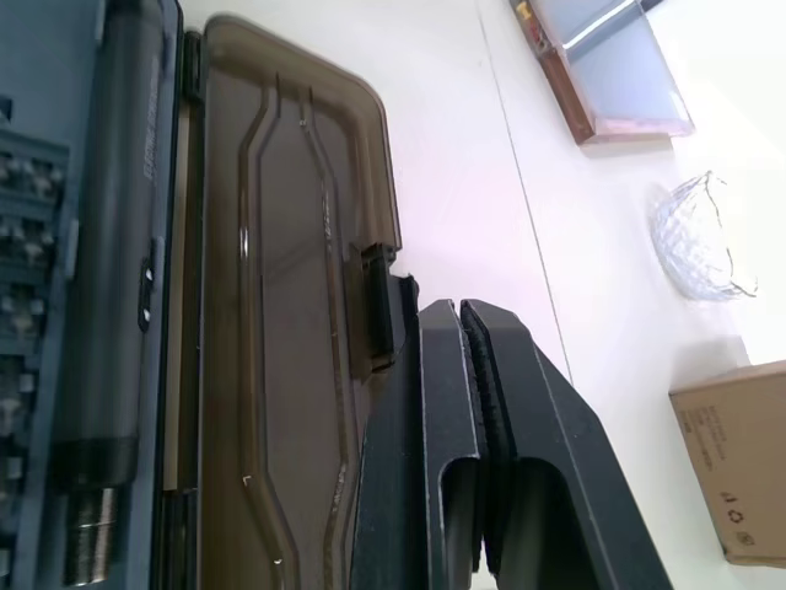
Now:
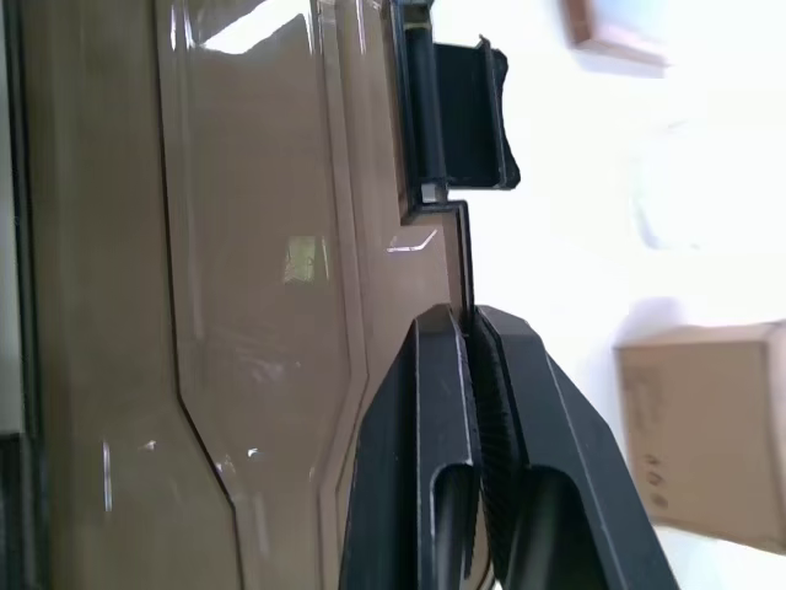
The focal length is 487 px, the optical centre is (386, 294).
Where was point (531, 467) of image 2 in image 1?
on the gripper
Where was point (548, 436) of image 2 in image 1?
on the gripper
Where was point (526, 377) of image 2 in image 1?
on the gripper
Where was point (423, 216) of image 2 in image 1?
moved
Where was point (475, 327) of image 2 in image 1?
on the gripper
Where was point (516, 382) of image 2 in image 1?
on the gripper
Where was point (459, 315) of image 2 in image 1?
on the gripper
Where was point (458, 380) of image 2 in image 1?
on the gripper
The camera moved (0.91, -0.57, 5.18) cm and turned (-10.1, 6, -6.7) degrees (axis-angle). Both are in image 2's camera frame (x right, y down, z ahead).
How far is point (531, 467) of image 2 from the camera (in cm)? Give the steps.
Match in image 1: it moves with the camera, so can't triangulate
Depth by eye ≈ 5.8 cm
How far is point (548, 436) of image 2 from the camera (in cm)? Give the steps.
Match in image 1: it moves with the camera, so can't triangulate
Depth by eye ≈ 6.1 cm
